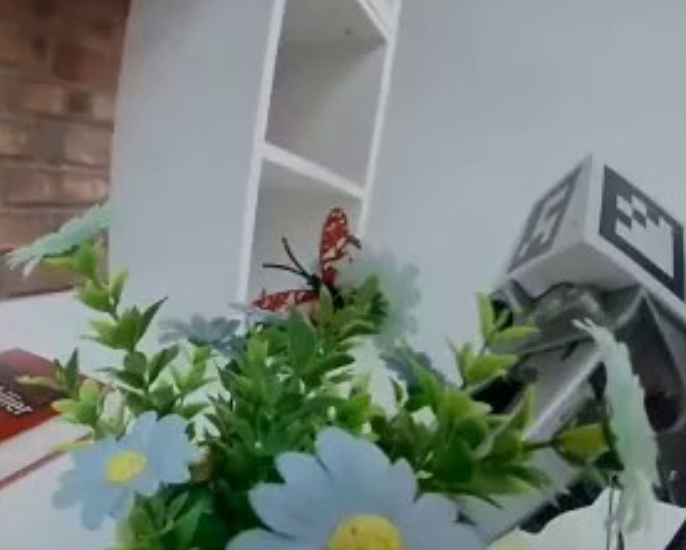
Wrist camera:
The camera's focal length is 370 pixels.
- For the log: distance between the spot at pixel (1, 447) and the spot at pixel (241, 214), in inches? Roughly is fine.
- 11 in
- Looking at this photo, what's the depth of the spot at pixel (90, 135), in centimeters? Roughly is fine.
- 49 cm
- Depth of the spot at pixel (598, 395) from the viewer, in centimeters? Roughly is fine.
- 13 cm
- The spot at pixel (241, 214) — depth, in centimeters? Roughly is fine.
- 37 cm
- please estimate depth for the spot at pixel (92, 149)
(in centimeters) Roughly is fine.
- 50 cm
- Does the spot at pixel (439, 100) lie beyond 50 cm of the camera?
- yes
